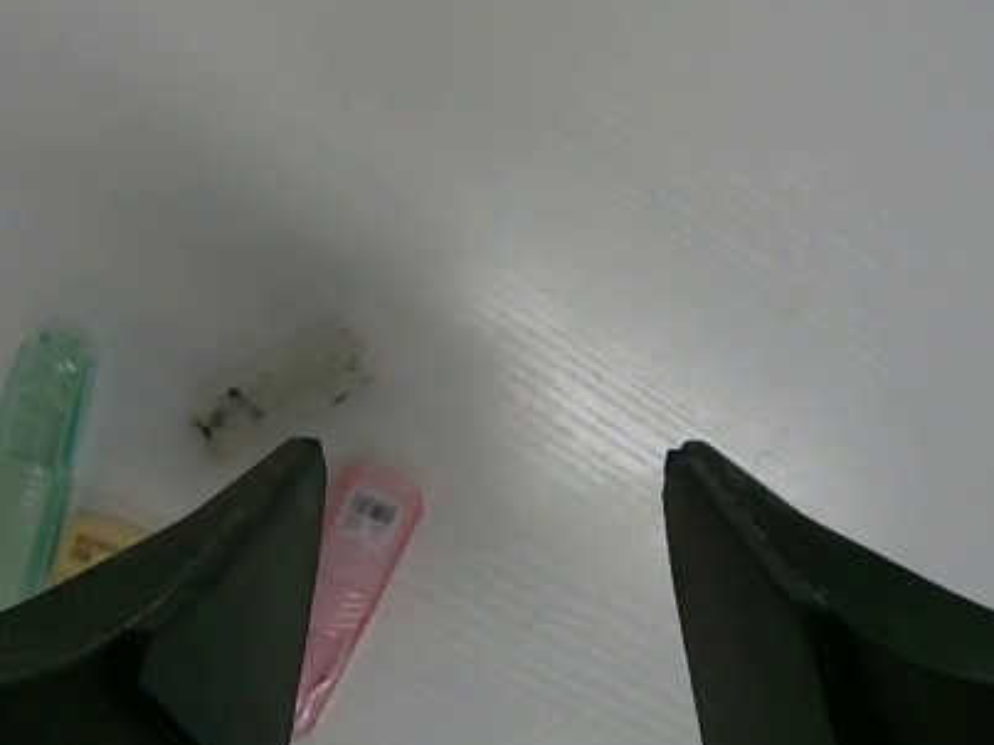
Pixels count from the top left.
Measured sideways from the fingers, the position of the beige eraser at [94, 536] is 11.6 centimetres to the left.
With respect to the fingers, the pink stub is located on the left.
Along the camera's viewing axis, the pink stub is 28.4 centimetres out.
Moving straight along its axis, the tool tip reaches the level of the beige eraser at [94, 536] after 5.5 centimetres.
